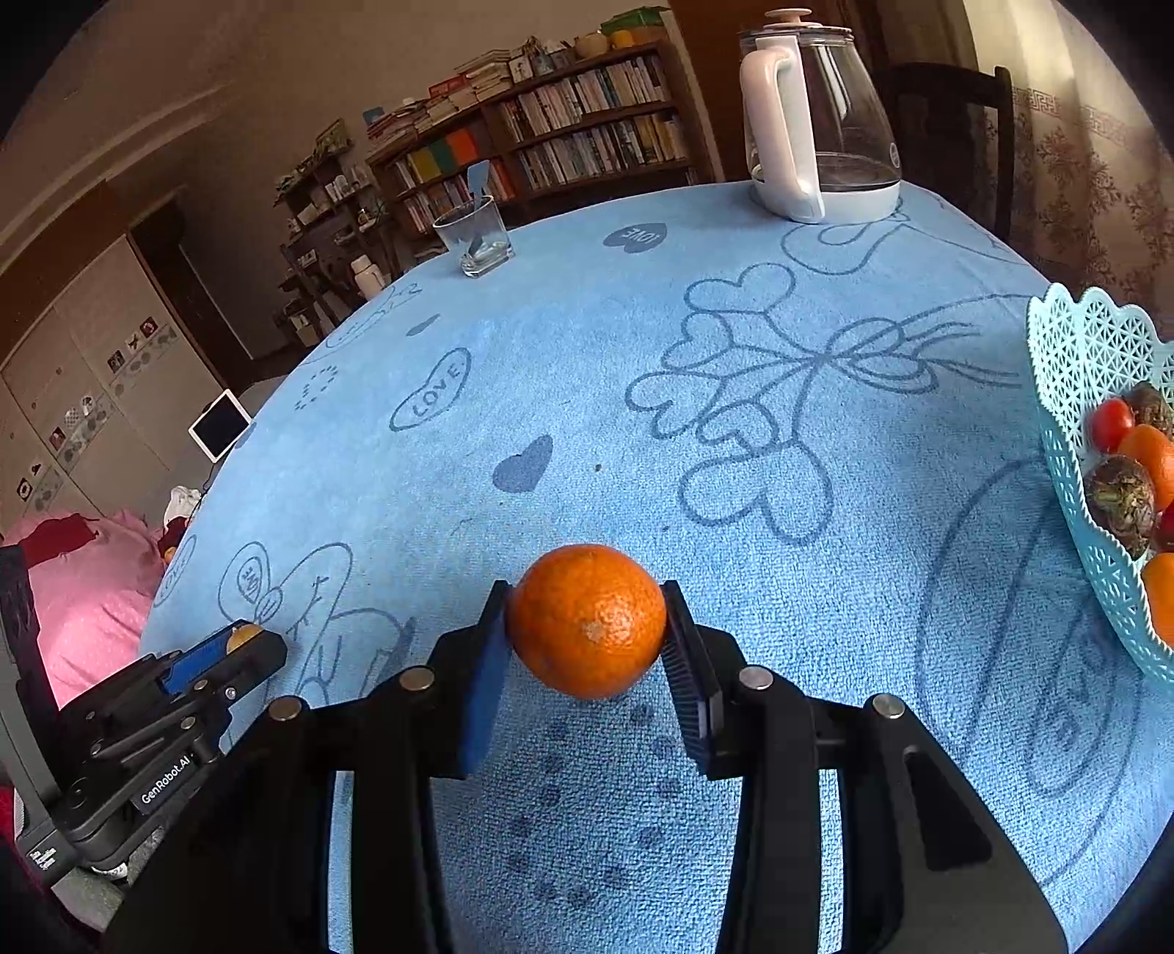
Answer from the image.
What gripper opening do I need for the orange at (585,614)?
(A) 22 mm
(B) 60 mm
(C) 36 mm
C
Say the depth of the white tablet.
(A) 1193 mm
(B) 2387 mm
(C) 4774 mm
A
